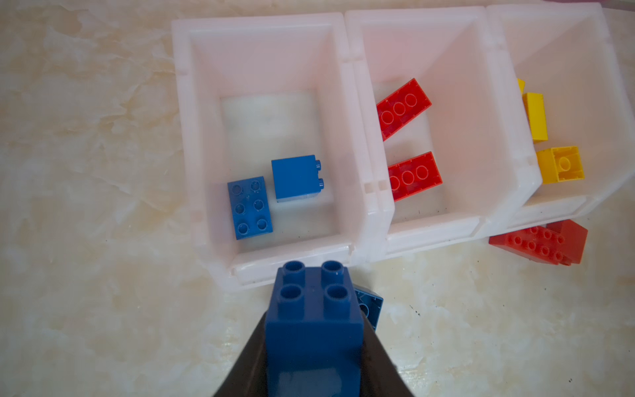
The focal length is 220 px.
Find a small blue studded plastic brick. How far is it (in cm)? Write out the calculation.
Location: (296, 181)
Edge pixels: (273, 181), (318, 174)
Apparent size = √((318 − 273)² + (181 − 174)²) = 46 px
Actual size ≈ 3.7 cm
Depth = focal length × actual size / apparent size = 220 × 3.7 / 46 = 17.7 cm
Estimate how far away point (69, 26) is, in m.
0.211
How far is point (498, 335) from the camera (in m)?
0.229
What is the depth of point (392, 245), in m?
0.185
